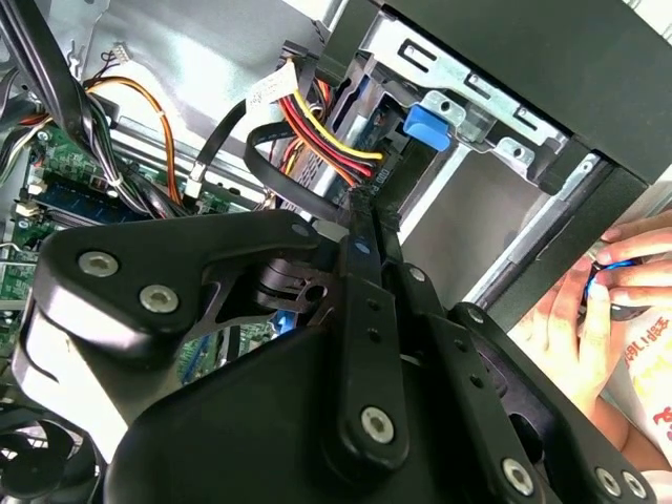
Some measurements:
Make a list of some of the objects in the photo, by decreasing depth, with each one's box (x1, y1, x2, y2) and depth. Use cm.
- green circuit board: [238, 322, 274, 356], 36.9 cm
- black flat cable: [225, 326, 242, 362], 31.2 cm
- black computer fan: [0, 405, 98, 504], 31.1 cm
- black flat cable: [195, 100, 246, 167], 24.4 cm
- black cable bundle: [125, 171, 192, 218], 24.3 cm
- black flat cable: [244, 122, 339, 222], 15.8 cm
- multicolored wire bundle: [279, 81, 383, 187], 15.4 cm
- black cable bundle: [0, 0, 154, 215], 14.3 cm
- metal drive bracket: [360, 13, 568, 152], 12.2 cm

